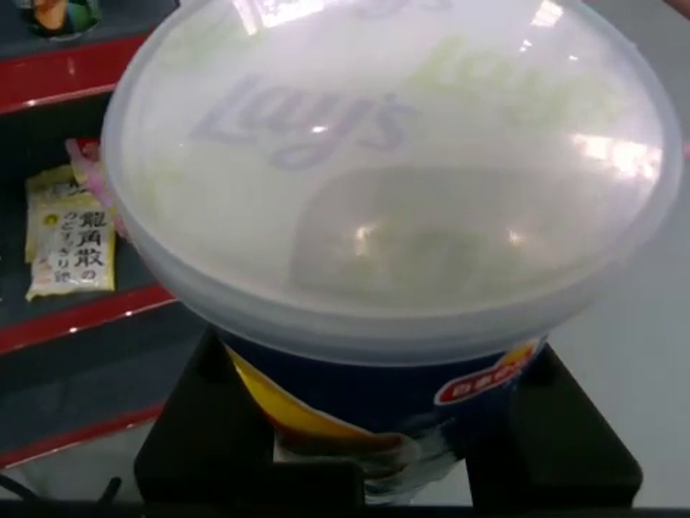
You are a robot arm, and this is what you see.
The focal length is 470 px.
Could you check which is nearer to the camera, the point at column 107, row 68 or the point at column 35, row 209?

The point at column 107, row 68

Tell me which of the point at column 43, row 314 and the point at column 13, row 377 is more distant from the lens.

The point at column 13, row 377

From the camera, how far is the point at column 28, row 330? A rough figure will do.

About 0.71 metres

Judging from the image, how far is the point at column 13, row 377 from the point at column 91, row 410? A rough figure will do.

About 0.20 metres

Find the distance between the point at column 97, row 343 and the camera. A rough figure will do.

About 1.09 metres

